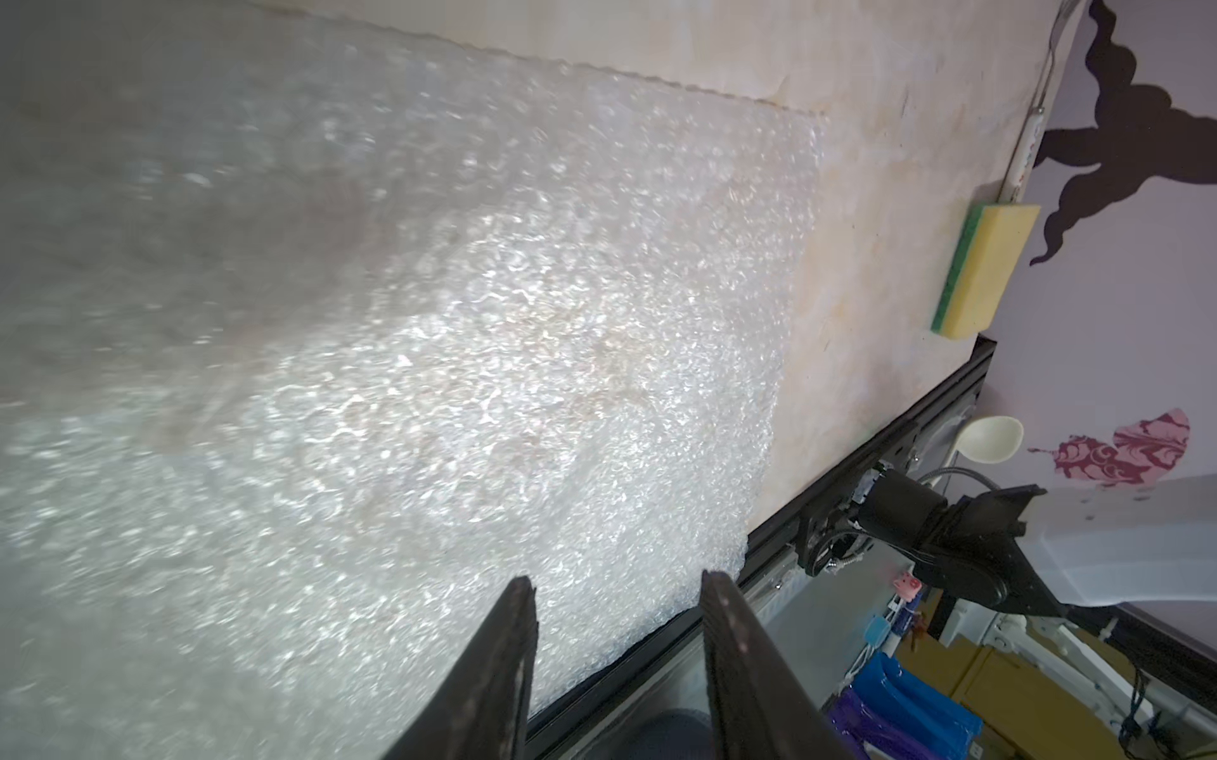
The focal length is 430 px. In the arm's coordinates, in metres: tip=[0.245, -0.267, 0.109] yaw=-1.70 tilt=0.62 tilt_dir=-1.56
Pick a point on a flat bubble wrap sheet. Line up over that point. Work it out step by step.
Flat bubble wrap sheet: pixel (461, 330)
Spot straight below the gripper: (473, 425)
Gap right in the picture: about 0.000 m
Gap up in the picture: about 0.037 m
Picture right, in the arm's axes = (cos(yaw), sin(yaw)) = (cos(-1.70), sin(-1.70)) = (-0.129, -0.992)
Picture up, in the arm's axes = (-sin(yaw), cos(yaw)) = (0.992, -0.129)
Move = gap right * picture right + gap up * picture up = 0.000 * (-0.129, -0.992) + 0.037 * (0.992, -0.129) = (0.037, -0.005) m
Goal = tip + move = (0.245, -0.267) + (0.037, -0.005) = (0.282, -0.272) m
Length of the move = sqrt(0.037^2 + (-0.005)^2) = 0.037 m
Lined up before the move (within 0.02 m)? 0.037 >= 0.02, so no
